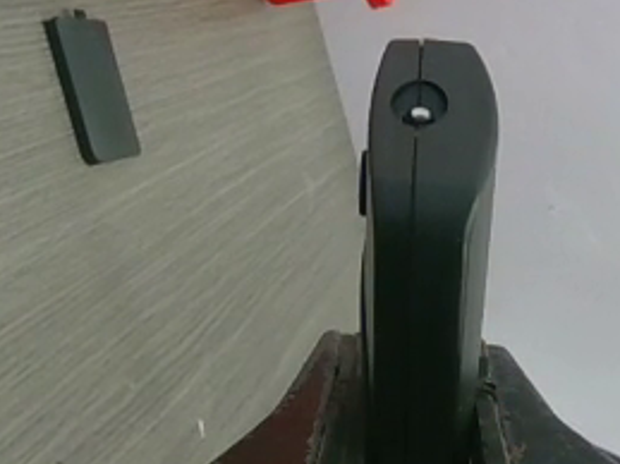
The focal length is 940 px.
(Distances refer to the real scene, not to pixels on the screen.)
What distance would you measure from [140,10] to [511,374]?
357 mm

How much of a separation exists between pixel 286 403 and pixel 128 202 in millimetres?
295

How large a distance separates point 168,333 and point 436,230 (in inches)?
12.69

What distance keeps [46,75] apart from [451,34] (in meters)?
0.45

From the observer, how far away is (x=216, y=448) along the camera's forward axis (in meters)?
0.42

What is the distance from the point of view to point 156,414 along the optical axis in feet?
1.25

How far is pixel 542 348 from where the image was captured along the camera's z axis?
0.80 m

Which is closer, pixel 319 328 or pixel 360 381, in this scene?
pixel 360 381

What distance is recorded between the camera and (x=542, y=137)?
74.6cm

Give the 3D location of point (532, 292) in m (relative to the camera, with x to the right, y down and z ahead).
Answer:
(0.190, 0.052, 0.785)

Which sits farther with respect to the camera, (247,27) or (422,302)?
(247,27)

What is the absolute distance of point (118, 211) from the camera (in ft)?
1.27

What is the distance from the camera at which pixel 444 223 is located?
0.09 m

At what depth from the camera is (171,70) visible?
0.46 meters

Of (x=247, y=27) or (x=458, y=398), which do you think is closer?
(x=458, y=398)

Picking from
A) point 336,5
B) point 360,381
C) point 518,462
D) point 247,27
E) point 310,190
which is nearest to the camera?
point 518,462

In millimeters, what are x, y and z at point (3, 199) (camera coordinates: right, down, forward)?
(-99, -10, 322)

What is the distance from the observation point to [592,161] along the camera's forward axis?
2.430 ft

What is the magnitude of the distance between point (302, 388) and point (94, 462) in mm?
239

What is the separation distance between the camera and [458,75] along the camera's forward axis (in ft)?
0.32

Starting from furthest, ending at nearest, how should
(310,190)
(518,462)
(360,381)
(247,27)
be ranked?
(310,190) → (247,27) → (360,381) → (518,462)

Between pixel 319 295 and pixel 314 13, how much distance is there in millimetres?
233

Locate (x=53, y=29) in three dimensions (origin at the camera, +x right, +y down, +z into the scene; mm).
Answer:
(-94, -75, 366)
